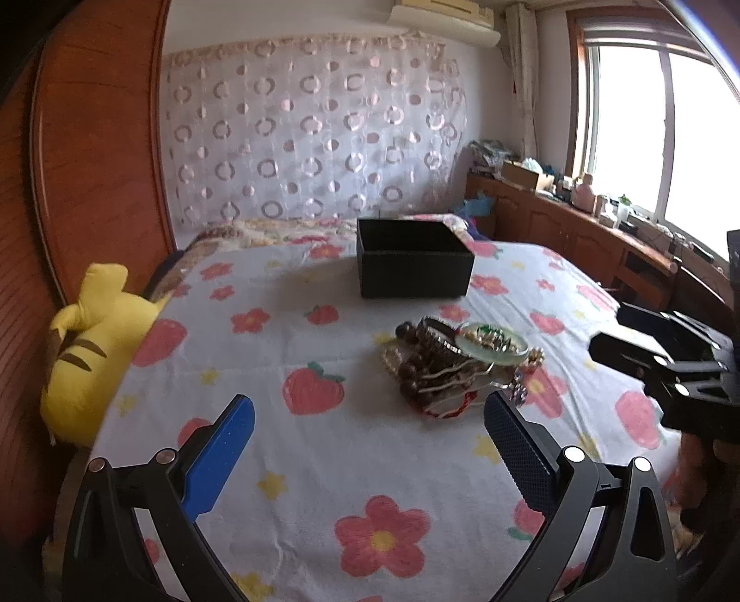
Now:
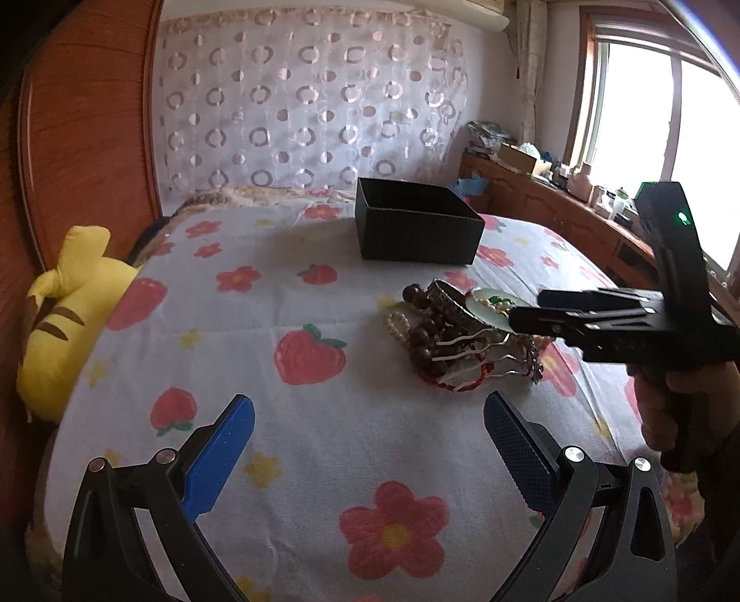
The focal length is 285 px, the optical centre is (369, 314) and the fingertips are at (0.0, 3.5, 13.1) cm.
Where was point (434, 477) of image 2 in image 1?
[417, 492]
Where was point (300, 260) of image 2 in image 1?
[306, 301]
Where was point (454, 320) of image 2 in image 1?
[440, 355]
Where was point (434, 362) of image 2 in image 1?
[421, 393]
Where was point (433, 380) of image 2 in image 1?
[420, 408]
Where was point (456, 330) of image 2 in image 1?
[442, 363]
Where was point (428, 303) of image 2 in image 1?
[417, 340]
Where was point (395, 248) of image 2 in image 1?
[391, 287]
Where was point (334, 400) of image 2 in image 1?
[333, 427]
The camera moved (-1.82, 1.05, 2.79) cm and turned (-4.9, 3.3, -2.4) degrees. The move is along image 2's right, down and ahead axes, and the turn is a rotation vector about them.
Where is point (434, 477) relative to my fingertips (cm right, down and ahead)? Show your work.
Same point in image 1: (417, 492)
Lens distortion: large, but it has little effect on this depth
Corrected for the turn = (417, 492) rotated by (4.9, -3.3, 2.4) degrees = (392, 460)
Shift in x = 392 - 434 = -42 px
Pixels from centre = 392 - 369 = 23 px
Depth = (focal length * move right - pixels from centre * move ahead) / shift = (285 * (-1.82) - 23 * 2.79) / (-42) = (-518.7 - 64.17) / (-42) = -582.87 / (-42) = 13.9 cm
Right of the camera ~ 3.6 cm
Down from the camera ~ 9.2 cm
Offset = (right, down, depth) - fingertips = (3.6, 9.2, 13.9) - (0.0, 3.5, 13.1) = (3.6, 5.7, 0.8) cm
Between the fingers? no
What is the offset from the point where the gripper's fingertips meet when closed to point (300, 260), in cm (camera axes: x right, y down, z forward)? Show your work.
Same point in image 1: (306, 301)
Lens distortion: too large to triangulate
Estimated depth ~ 28.4 cm
Right of the camera ~ -7.1 cm
Down from the camera ~ -5.6 cm
Offset = (right, down, depth) - fingertips = (-7.1, -5.6, 28.4) - (0.0, 3.5, 13.1) = (-7.1, -9.1, 15.3) cm
Between the fingers? no
